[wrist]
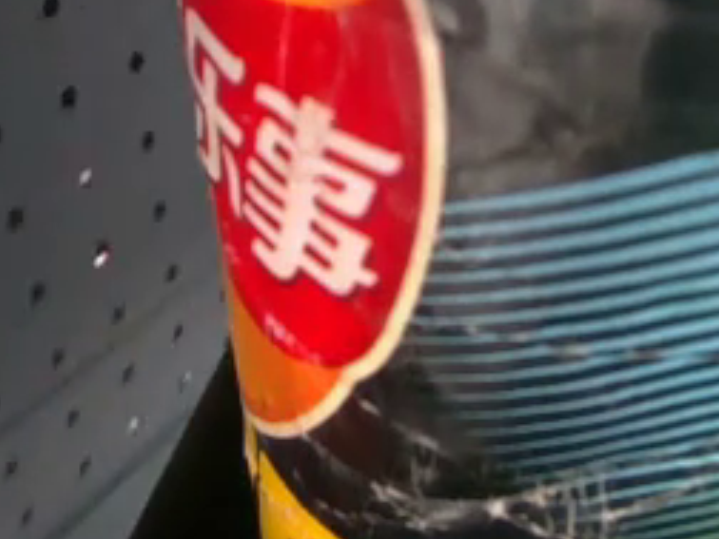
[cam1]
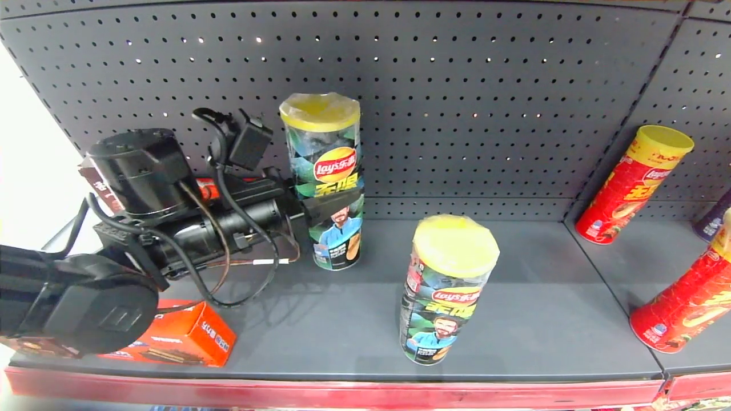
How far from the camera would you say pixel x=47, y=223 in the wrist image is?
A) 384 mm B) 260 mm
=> B
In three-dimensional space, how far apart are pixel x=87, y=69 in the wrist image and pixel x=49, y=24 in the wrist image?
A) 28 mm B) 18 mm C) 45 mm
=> B
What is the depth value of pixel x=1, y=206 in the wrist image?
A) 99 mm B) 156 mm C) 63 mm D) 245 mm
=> D
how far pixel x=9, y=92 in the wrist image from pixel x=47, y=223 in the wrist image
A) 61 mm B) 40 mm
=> B
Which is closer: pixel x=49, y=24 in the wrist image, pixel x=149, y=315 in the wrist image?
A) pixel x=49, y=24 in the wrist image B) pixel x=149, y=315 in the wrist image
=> A
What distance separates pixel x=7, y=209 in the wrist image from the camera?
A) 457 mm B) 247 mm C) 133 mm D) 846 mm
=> B
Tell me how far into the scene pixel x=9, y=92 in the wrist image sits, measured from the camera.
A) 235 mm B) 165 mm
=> A
